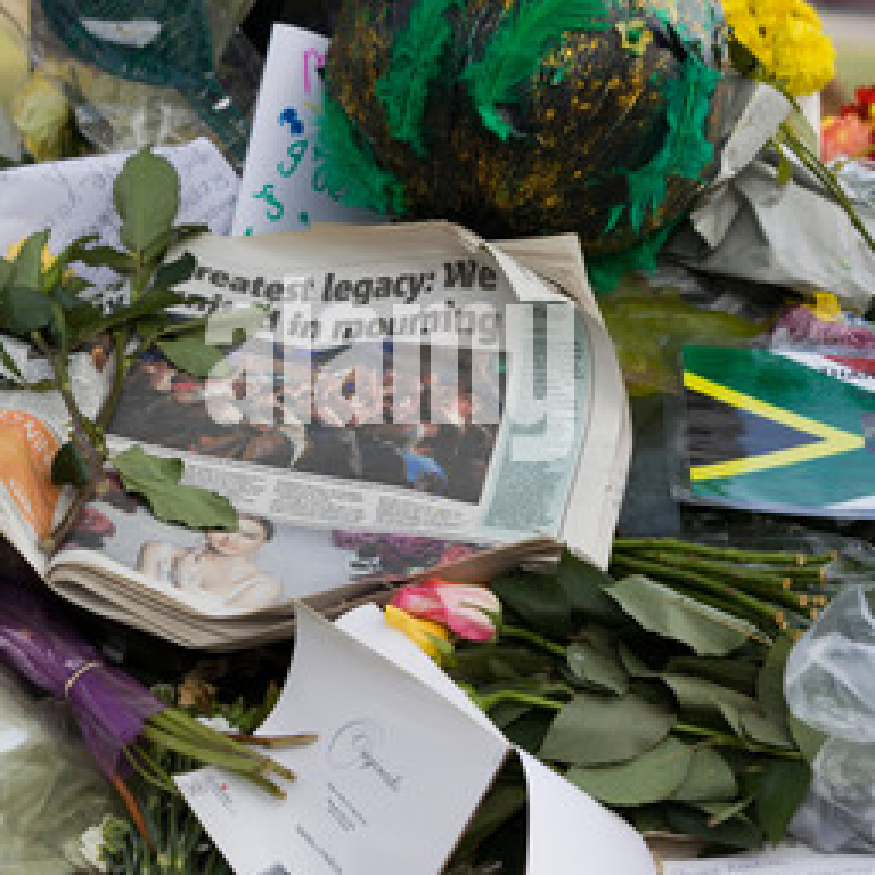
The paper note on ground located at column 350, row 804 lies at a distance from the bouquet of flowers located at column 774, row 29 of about 2.0 ft.
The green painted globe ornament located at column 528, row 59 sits 4.4 ft from the camera.
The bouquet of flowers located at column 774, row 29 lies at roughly 5.0 ft from the camera.
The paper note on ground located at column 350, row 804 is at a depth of 3.7 ft.
